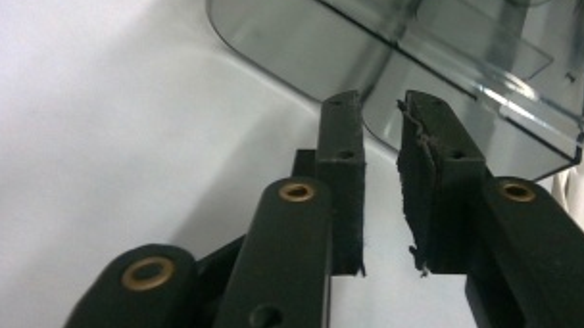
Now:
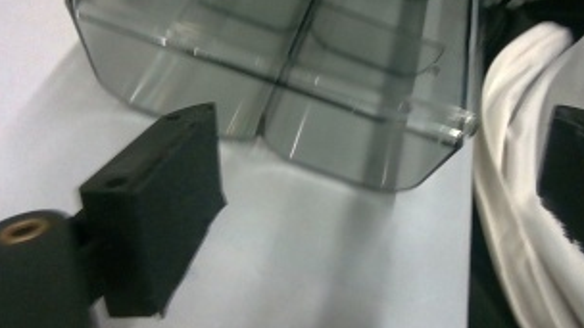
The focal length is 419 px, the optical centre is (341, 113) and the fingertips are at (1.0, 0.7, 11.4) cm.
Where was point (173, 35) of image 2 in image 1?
out of view
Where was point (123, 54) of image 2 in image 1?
out of view
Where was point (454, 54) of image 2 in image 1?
[567, 67]
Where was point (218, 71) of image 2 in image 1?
[328, 20]
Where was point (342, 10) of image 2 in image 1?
out of view
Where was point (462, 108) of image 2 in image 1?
[583, 121]
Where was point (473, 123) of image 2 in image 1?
out of view
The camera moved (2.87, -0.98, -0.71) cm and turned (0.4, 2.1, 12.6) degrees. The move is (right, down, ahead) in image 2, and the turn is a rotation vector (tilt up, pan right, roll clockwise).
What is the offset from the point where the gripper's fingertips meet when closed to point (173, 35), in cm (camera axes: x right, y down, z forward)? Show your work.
In image 1: out of view, so can't triangulate
Depth ≈ 12.1 cm
Right of the camera = (x − centre x) × depth / focal length = (173 − 341) × 12.1 / 419 = -4.9 cm
Down from the camera = (y − centre y) × depth / focal length = (35 − 113) × 12.1 / 419 = -2.3 cm
Offset = (right, down, depth) − fingertips = (-4.9, -2.3, 12.1) − (1.0, 0.7, 11.4) = (-5.9, -3.0, 0.7) cm
Would the fingertips close on that exact spot? no
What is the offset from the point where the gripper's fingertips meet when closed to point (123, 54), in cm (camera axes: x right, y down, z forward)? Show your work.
In image 1: out of view, so can't triangulate
Depth ≈ 12.7 cm
Right of the camera = (x − centre x) × depth / focal length = (123 − 341) × 12.7 / 419 = -6.6 cm
Down from the camera = (y − centre y) × depth / focal length = (54 − 113) × 12.7 / 419 = -1.8 cm
Offset = (right, down, depth) − fingertips = (-6.6, -1.8, 12.7) − (1.0, 0.7, 11.4) = (-7.6, -2.5, 1.3) cm
Would the fingertips close on that exact spot? no
